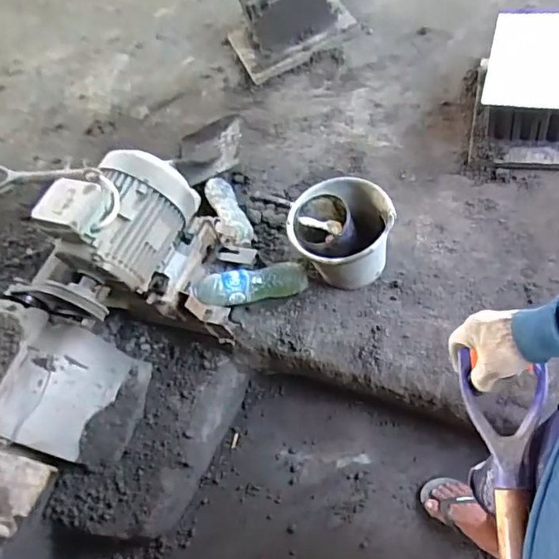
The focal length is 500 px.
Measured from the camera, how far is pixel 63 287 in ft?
3.697

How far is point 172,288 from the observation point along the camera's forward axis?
1.233 metres

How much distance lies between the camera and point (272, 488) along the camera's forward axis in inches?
50.89

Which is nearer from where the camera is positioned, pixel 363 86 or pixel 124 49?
pixel 363 86

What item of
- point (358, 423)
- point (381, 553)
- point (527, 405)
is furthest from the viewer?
point (358, 423)

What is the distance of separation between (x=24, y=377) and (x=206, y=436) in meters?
0.438

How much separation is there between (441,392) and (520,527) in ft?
1.994

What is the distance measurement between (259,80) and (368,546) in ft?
4.921

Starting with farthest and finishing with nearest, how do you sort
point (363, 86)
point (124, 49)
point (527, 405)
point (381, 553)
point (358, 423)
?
1. point (124, 49)
2. point (363, 86)
3. point (358, 423)
4. point (381, 553)
5. point (527, 405)

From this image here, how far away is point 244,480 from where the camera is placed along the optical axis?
1331 millimetres

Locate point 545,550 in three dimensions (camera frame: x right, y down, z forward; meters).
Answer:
(0.240, 0.246, 0.406)

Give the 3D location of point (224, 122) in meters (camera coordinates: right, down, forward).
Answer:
(-0.162, -0.505, 1.736)

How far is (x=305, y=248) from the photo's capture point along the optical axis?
122.2 centimetres

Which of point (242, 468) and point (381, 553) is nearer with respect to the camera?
point (381, 553)

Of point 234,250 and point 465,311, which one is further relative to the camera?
point 234,250

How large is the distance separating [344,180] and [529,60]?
656 mm

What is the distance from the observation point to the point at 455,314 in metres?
1.207

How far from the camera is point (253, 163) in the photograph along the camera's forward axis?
5.616 feet

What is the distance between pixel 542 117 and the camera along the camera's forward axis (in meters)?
1.283

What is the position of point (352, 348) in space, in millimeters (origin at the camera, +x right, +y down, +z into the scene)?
(188, 174, 1227)

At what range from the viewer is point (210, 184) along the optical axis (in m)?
1.613

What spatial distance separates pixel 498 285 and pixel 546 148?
454 millimetres

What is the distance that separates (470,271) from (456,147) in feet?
1.513
